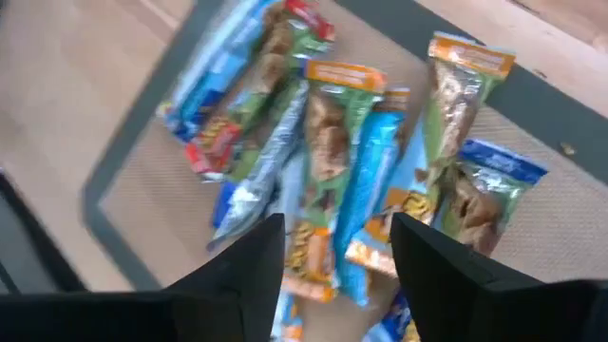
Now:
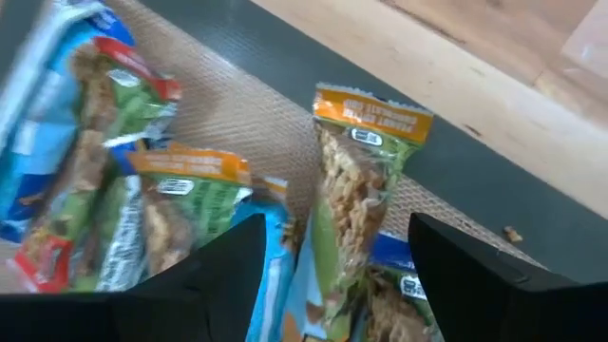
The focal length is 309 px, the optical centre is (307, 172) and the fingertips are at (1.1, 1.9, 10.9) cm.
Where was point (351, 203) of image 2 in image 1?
[454, 106]
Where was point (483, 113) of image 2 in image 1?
[549, 62]
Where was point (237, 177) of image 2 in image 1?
[374, 87]
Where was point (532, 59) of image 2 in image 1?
[590, 25]
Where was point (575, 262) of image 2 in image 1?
out of view
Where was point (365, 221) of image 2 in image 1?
[462, 119]
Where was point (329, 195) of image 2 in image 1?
[439, 100]
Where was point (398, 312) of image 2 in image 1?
[476, 189]
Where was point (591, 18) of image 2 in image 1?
out of view
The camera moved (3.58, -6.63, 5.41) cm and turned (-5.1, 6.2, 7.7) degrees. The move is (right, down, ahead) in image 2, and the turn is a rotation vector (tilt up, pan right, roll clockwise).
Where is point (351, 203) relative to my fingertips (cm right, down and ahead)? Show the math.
Match in image 1: (454, 106)
Lens distortion: small
Corrected for the turn = (454, 106) rotated by (5.1, -6.2, -7.7) degrees = (406, 63)
Disparity in y = 63 - 203 = -140 px
Pixels from centre = 63 - 172 = -109 px
Depth = (focal length · move down - pixels from centre · move ahead) / disparity = (309 · (-6.63) - (-109) · 5.41) / (-140) = (-2048.67 - (-589.69)) / (-140) = -1458.98 / (-140) = 10.4 cm
Right of the camera = (x - centre x) · depth / focal length = (351 - 307) · 10.4 / 309 = 1.5 cm
Down from the camera = (y - centre y) · depth / focal length = (203 - 172) · 10.4 / 309 = 1.0 cm
From the fingertips = (right, down, depth) - fingertips = (1.5, 1.0, 10.4) - (1.1, 1.9, 10.9) = (0.4, -0.9, -0.5) cm
Would closing now pinch that exact spot? yes
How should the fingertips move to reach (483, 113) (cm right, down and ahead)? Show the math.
Match in image 1: (549, 62)
Lens distortion: small
Corrected for the turn = (549, 62) rotated by (5.1, -6.2, -7.7) degrees = (490, 11)
Disparity in y = 11 - 113 = -102 px
Pixels from centre = 11 - 172 = -161 px
Depth = (focal length · move down - pixels from centre · move ahead) / disparity = (309 · (-6.63) - (-161) · 5.41) / (-102) = (-2048.67 - (-871.01)) / (-102) = -1177.66 / (-102) = 11.5 cm
Right of the camera = (x - centre x) · depth / focal length = (483 - 307) · 11.5 / 309 = 6.6 cm
Down from the camera = (y - centre y) · depth / focal length = (113 - 172) · 11.5 / 309 = -2.2 cm
From the fingertips = (right, down, depth) - fingertips = (6.6, -2.2, 11.5) - (1.1, 1.9, 10.9) = (5.5, -4.1, 0.6) cm
Would closing now pinch that exact spot? no
